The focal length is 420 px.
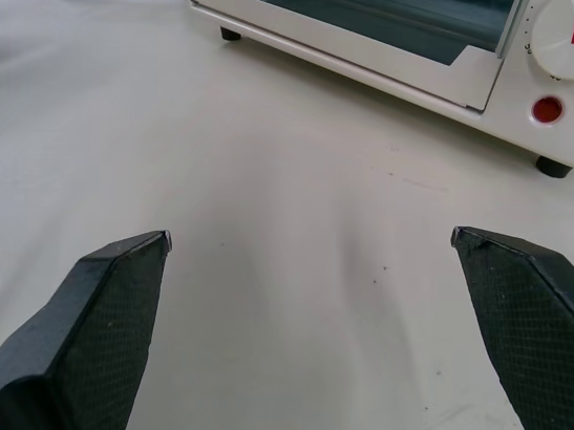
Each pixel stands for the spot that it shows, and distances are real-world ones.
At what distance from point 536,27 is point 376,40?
8.5cm

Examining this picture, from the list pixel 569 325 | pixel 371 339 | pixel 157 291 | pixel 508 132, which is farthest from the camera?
pixel 508 132

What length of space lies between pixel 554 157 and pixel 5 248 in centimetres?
27.3

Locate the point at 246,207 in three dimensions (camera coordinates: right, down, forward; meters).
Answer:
(-0.021, -0.004, 0.212)

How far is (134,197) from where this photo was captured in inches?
8.34

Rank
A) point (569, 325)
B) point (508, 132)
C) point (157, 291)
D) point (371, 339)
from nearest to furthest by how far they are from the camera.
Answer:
1. point (569, 325)
2. point (157, 291)
3. point (371, 339)
4. point (508, 132)

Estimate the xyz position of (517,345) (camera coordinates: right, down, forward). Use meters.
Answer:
(0.042, 0.024, 0.074)

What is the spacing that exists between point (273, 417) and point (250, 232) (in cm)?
8.9

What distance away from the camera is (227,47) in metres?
0.360

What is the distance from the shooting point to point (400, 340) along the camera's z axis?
0.503 ft

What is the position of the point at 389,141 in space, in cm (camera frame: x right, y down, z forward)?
(6.6, -4.7, 26.4)

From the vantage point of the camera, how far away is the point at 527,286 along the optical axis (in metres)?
0.072

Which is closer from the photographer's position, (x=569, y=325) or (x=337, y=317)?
(x=569, y=325)

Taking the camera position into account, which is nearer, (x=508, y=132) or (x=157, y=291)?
(x=157, y=291)

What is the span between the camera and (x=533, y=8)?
19.3 centimetres

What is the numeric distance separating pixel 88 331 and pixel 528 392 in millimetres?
74

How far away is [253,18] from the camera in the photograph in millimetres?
299

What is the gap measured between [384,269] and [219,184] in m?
0.099

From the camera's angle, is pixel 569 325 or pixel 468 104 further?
pixel 468 104

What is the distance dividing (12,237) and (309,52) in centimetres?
20.5

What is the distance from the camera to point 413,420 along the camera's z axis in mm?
130

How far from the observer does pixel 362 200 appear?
0.219m

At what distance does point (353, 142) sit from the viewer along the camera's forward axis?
0.262m
